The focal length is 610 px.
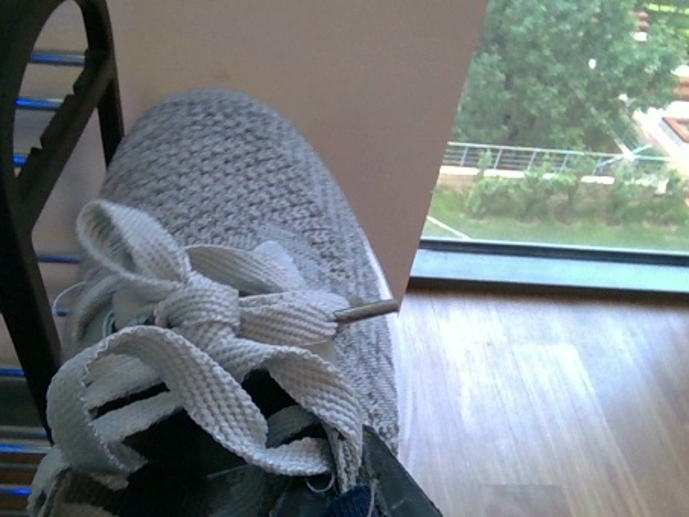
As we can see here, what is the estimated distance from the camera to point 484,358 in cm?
97.9

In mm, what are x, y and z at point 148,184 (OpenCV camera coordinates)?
(-51, -19, 154)

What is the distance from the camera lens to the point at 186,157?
0.159 metres

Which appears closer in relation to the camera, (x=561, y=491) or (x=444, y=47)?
(x=444, y=47)

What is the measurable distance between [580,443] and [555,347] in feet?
0.650

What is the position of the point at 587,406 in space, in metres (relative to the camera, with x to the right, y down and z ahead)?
(0.367, 0.226, 0.930)

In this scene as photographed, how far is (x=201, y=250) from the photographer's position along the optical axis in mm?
105

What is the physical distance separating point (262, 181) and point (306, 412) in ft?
0.280

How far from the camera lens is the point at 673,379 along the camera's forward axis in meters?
1.015

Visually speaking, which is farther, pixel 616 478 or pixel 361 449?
pixel 616 478

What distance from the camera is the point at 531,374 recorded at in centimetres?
96.6

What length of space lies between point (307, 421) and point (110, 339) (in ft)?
0.095

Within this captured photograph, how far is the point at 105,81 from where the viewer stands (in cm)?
31.0

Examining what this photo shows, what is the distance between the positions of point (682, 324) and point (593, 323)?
17.5 centimetres

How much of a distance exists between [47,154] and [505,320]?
3.017 feet

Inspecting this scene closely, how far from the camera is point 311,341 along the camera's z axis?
0.092 metres

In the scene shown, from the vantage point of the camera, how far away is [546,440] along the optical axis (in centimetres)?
86.2

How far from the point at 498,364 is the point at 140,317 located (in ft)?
3.076

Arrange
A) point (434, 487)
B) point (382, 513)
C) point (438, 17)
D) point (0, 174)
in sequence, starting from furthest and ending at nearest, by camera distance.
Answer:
1. point (434, 487)
2. point (438, 17)
3. point (0, 174)
4. point (382, 513)

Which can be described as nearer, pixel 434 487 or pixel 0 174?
pixel 0 174

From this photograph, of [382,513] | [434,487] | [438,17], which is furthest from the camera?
[434,487]

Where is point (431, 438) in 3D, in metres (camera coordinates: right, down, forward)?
(0.118, 0.248, 0.827)

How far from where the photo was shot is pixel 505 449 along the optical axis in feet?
2.743
